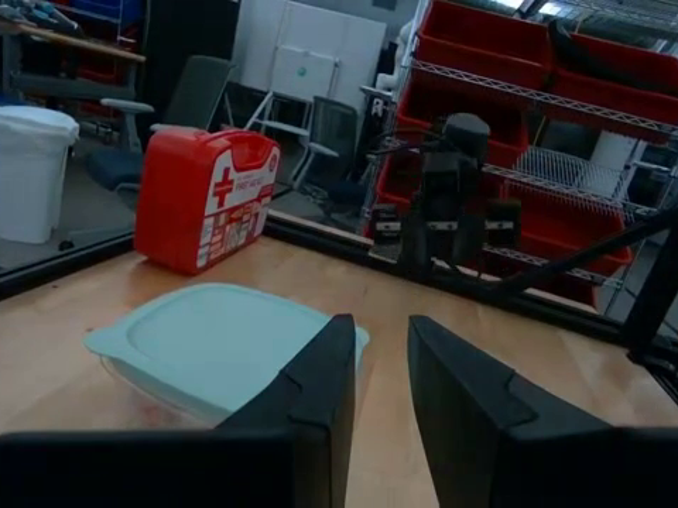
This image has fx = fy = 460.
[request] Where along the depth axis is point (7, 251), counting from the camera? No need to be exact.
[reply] 2.2 m
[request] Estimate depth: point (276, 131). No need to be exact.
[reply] 5.3 m
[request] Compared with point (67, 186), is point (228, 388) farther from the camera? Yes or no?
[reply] no
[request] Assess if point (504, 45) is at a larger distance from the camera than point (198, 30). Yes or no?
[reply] no
